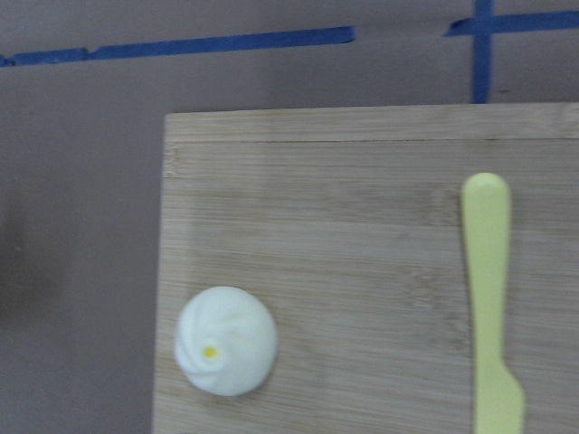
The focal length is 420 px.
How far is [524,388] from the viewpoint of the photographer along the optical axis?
0.657 ft

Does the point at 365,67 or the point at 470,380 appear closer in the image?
the point at 470,380

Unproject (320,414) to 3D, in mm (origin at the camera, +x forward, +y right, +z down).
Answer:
(224, 16, 107)

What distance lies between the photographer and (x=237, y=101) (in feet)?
0.856

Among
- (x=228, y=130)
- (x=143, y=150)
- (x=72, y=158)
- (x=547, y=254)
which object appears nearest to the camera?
(x=547, y=254)

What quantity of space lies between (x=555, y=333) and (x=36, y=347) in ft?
1.100

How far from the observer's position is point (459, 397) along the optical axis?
207 millimetres

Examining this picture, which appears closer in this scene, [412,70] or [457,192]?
[457,192]

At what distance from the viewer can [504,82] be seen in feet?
0.730

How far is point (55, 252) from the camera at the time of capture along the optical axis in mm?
305

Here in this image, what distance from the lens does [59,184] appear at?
304mm

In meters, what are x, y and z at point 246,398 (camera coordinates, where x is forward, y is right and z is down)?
(0.236, -0.025, 0.103)

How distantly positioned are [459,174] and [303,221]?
0.278 ft

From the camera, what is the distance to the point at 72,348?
299 millimetres

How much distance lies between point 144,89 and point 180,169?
0.067m

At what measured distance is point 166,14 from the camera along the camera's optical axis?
0.282 metres

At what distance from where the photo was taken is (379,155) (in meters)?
0.224

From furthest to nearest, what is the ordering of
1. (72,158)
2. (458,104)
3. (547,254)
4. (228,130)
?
(72,158), (228,130), (458,104), (547,254)

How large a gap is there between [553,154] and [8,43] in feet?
1.243

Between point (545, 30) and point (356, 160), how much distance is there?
0.120 meters

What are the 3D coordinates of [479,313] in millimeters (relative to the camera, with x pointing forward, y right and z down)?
(206, 93, 48)

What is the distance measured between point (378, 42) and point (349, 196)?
3.66 inches

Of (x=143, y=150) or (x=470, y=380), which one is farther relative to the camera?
(x=143, y=150)
